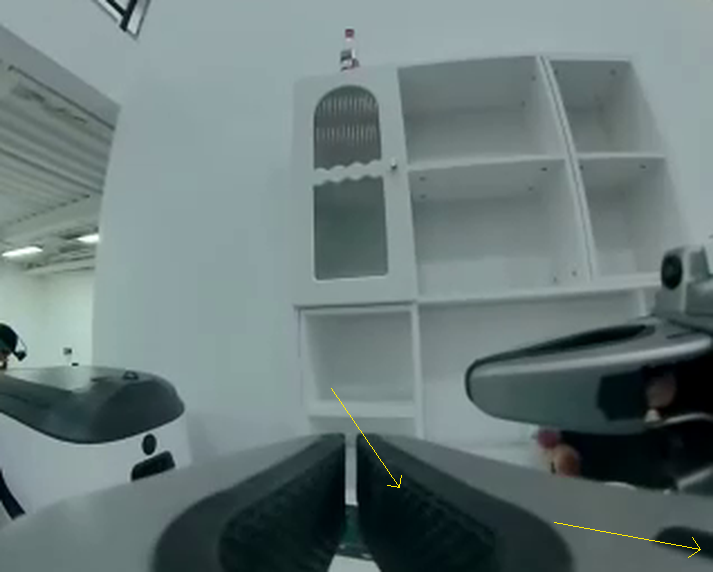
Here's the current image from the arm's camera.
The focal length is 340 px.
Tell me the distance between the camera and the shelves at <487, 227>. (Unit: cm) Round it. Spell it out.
Ninety-eight centimetres.

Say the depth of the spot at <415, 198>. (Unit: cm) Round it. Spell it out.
Ninety-eight centimetres.

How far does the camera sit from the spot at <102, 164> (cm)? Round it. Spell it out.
Two hundred forty-eight centimetres.

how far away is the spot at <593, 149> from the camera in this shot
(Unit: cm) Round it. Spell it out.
Ninety-one centimetres.

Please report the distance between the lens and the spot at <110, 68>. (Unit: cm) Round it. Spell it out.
One hundred thirty-five centimetres.

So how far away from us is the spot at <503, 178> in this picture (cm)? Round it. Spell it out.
Eighty-five centimetres.

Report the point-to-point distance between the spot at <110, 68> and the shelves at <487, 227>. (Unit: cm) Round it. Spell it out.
Two hundred two centimetres.

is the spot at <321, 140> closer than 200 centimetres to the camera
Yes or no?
Yes.

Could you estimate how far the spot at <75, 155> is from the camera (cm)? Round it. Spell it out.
Two hundred twenty-four centimetres.

